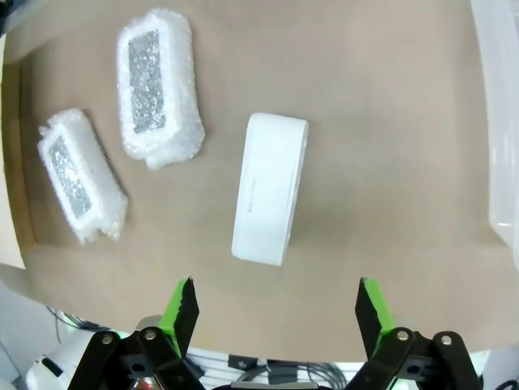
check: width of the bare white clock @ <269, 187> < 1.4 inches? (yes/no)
No
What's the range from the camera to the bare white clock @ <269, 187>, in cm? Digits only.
24.3
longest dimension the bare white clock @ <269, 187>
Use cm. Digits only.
12.9
